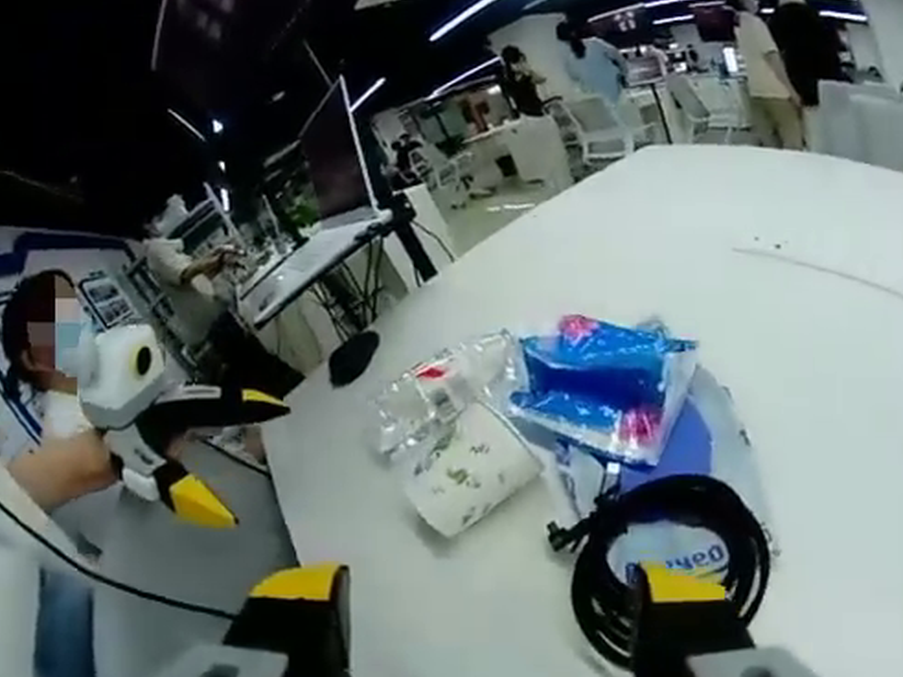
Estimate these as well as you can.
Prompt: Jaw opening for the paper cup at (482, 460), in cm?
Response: 5.7 centimetres.

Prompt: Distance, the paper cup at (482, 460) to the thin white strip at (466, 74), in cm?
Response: 574.2 centimetres.

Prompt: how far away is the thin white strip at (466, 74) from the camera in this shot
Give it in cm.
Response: 390.8 centimetres.

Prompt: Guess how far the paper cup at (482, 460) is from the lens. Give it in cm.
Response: 23.9 centimetres.

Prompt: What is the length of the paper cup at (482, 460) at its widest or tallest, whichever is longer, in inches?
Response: 3.2 inches.

